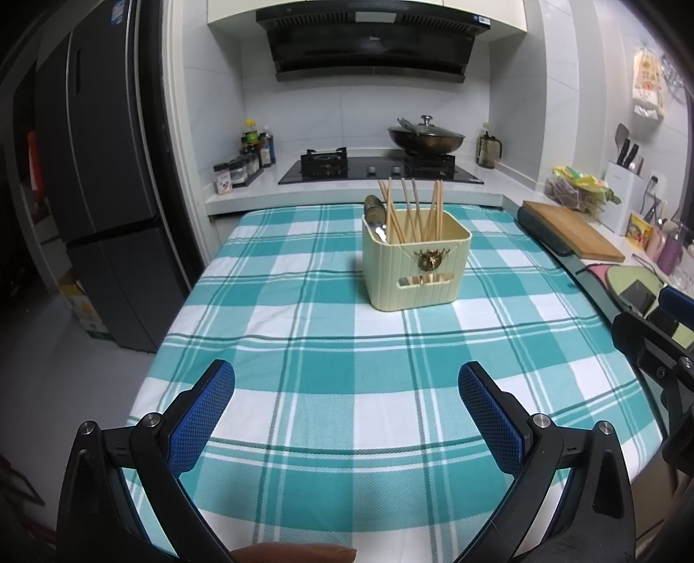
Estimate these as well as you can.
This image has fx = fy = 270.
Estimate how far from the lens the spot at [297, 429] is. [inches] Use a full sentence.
Along the camera's viewing axis, the spot at [297, 429] is 11.2 inches out.
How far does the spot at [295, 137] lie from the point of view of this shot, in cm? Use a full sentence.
The range from the camera to the spot at [295, 137] is 119.9 centimetres.
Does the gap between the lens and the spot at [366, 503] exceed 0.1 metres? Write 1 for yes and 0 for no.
1
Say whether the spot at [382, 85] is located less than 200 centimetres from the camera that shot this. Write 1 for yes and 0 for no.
1
